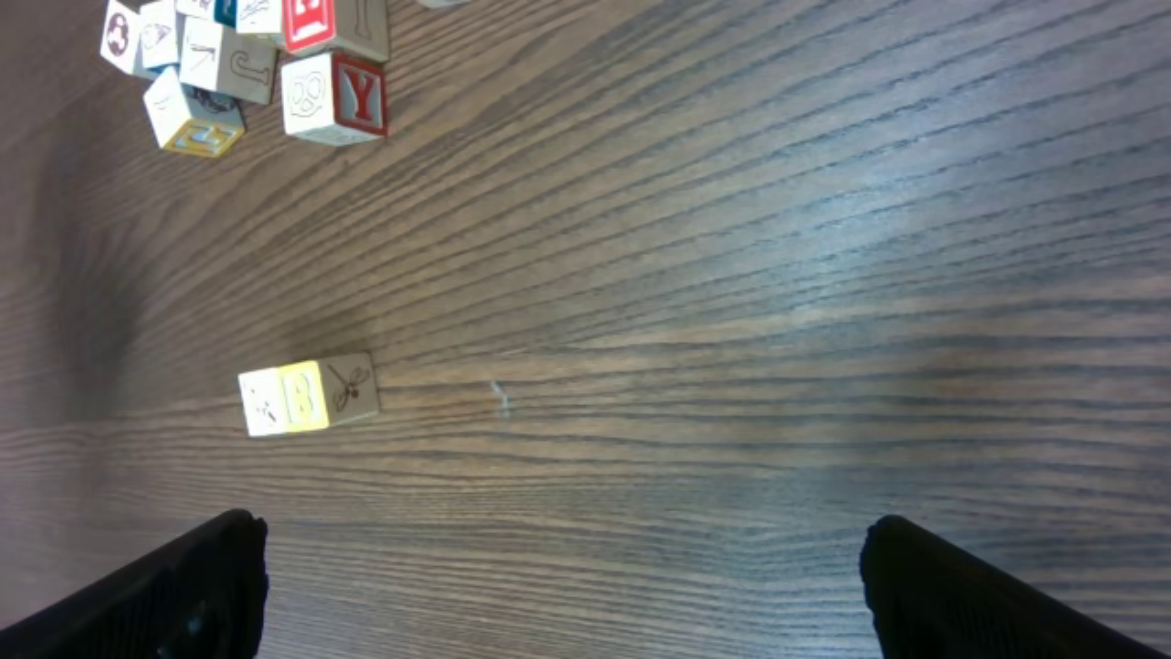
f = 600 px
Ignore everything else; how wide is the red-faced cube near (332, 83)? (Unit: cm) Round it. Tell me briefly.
Width-wise, the red-faced cube near (332, 83) comes in at 4 centimeters.
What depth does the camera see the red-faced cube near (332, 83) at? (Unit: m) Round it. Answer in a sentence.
The red-faced cube near (332, 83) lies at roughly 0.24 meters from the camera.
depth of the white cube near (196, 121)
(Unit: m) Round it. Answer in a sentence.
In camera coordinates, the white cube near (196, 121) has a depth of 0.29 meters.
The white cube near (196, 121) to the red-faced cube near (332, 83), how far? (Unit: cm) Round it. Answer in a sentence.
Measured in 3D, the distance from the white cube near (196, 121) to the red-faced cube near (332, 83) is 10 centimeters.
